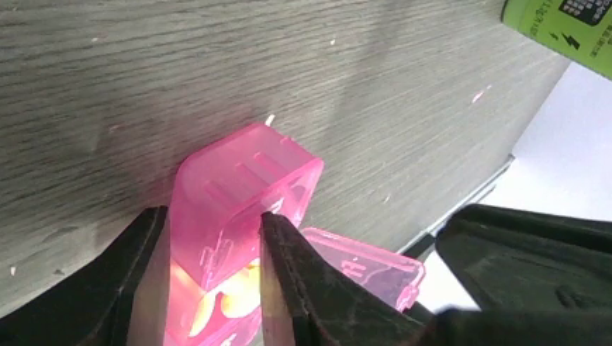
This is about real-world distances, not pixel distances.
The spot at (601, 260) and the spot at (40, 173) sit about 15.6 centimeters from each other.
The distance between the lens and the spot at (117, 41) is 10.5 centimeters.
Of the spot at (455, 123) and the spot at (203, 317), the shallower in depth is the spot at (203, 317).
The image puts the spot at (601, 260) at a depth of 18.7 centimeters.
In this image, the depth of the spot at (241, 293) is roughly 16.9 centimeters.
The spot at (40, 173) lies at roughly 10.9 centimeters from the camera.
The spot at (141, 138) appears at a camera distance of 12.9 centimeters.
The 3D distance between the spot at (241, 293) and the spot at (203, 317) comes to 1.3 centimeters.
